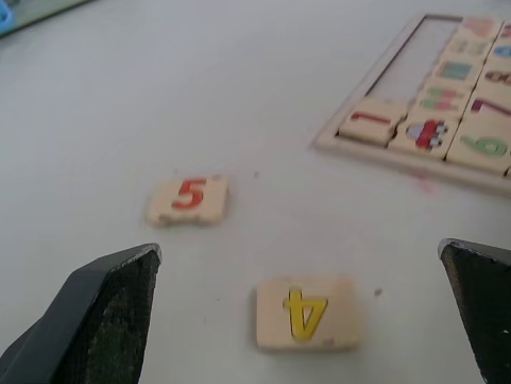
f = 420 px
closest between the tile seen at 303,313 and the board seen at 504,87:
the tile
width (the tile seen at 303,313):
0.035 m
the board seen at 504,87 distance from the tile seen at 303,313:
0.189 m
